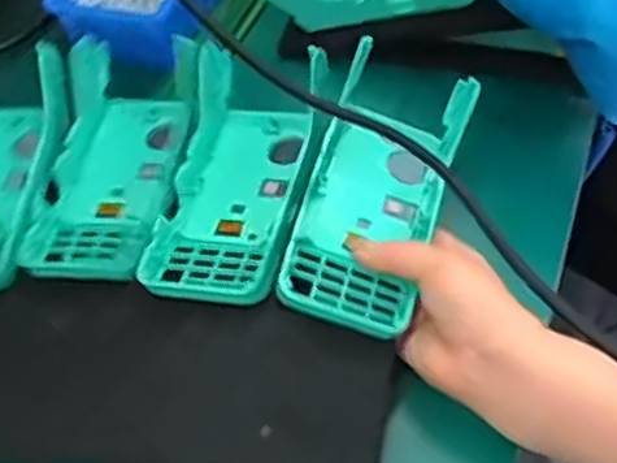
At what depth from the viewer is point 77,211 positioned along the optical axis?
0.517 metres

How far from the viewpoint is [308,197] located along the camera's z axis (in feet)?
1.513

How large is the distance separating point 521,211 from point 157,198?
0.297 meters

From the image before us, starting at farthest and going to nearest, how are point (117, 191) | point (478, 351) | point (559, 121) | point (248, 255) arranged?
point (559, 121)
point (117, 191)
point (248, 255)
point (478, 351)

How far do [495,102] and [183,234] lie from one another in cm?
27.4

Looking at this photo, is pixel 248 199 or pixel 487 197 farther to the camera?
pixel 487 197

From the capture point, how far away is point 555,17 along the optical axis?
1.480 feet

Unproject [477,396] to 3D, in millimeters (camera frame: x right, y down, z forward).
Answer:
(86, 84, 397)

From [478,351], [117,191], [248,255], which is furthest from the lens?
[117,191]

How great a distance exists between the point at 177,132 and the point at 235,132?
0.040 m

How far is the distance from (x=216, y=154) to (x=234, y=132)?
2.2cm

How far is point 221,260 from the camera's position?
0.469 meters

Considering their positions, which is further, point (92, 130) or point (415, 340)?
point (92, 130)

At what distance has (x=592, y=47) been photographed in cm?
44.9

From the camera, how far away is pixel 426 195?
48.0 cm

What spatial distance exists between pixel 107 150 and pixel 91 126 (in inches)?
0.83

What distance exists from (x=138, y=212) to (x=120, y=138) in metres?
0.069

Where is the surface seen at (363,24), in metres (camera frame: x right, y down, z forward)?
(0.043, -0.161, 0.617)

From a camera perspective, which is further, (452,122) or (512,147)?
(512,147)

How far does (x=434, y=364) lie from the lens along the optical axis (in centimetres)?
41.3

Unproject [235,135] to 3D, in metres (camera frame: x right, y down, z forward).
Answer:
(-0.048, -0.063, 0.532)

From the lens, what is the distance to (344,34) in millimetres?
631

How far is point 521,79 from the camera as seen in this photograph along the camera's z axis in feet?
1.982
